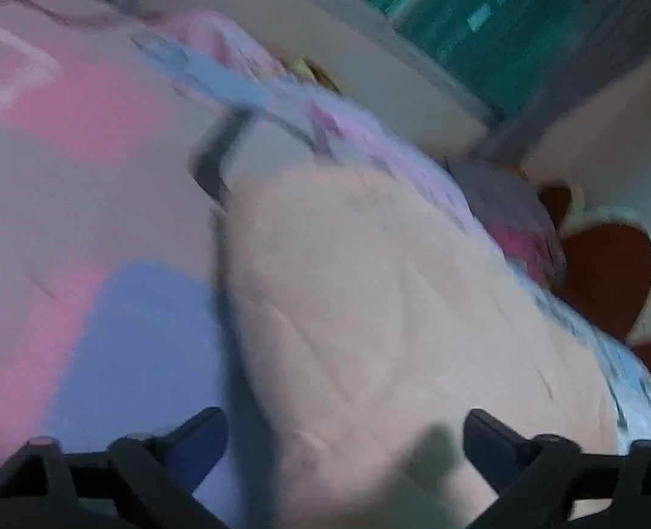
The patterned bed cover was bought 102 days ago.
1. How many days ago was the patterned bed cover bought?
102 days ago
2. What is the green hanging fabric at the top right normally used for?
Covering a window
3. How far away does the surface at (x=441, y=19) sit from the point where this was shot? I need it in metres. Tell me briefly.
Roughly 1.73 m from the viewpoint.
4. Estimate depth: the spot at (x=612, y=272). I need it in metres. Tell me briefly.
Around 1.59 m.
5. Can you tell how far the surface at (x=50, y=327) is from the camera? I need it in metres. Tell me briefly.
Roughly 0.14 m.
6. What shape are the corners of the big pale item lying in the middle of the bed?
Rounded
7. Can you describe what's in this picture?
A blurry, tilted view shows a large cream, pillow-like item on a pink, blue and grey patterned bed, with dark gripper fingers at the bottom and a green curtain at the top.
